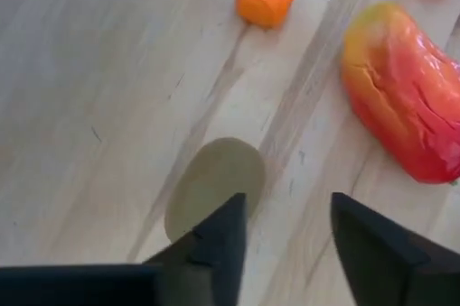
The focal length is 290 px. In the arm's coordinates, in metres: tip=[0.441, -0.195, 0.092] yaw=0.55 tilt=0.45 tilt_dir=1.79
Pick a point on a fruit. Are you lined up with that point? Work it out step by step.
Fruit: pixel (407, 84)
Where the gripper would land: (255, 189)
Error right in the picture ~ 0.080 m
Error up in the picture ~ 0.060 m
Picture right, in the arm's axes = (cos(yaw), sin(yaw)) = (cos(0.55), sin(0.55)) = (0.853, 0.523)
Picture up, in the arm's axes = (-sin(yaw), cos(yaw)) = (-0.523, 0.853)
Move = error right * picture right + error up * picture up = 0.080 * (0.853, 0.523) + 0.060 * (-0.523, 0.853) = (0.037, 0.093) m
Goal = tip + move = (0.441, -0.195) + (0.037, 0.093) = (0.478, -0.102) m
Distance to move = sqrt(0.037**2 + 0.093**2) = 0.100 m
Lined up (within 0.02 m)? 0.100 >= 0.02, so no
